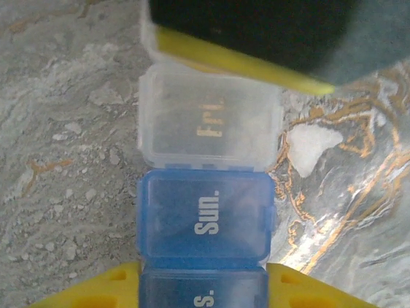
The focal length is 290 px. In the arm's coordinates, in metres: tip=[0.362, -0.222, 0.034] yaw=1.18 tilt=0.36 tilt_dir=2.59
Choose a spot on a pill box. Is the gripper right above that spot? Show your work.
Pill box: at (206, 220)
Going straight down, the gripper lands at: (202, 283)
Offset right in the image ≈ 0.000 m
Offset up in the image ≈ 0.023 m
Image right, in the arm's axes = (cos(yaw), sin(yaw)) = (cos(1.18), sin(1.18)) = (0.381, 0.925)
Image up, in the arm's axes = (-sin(yaw), cos(yaw)) = (-0.925, 0.381)
Move = offset right × image right + offset up × image up = 0.000 × (0.381, 0.925) + 0.023 × (-0.925, 0.381) = (-0.021, 0.009) m
New position = tip + move = (0.362, -0.222) + (-0.021, 0.009) = (0.341, -0.213) m
Length of the move = √((-0.021)² + 0.009²) = 0.023 m
Lined up (within 0.02 m)? 0.023 ≥ 0.02, so no
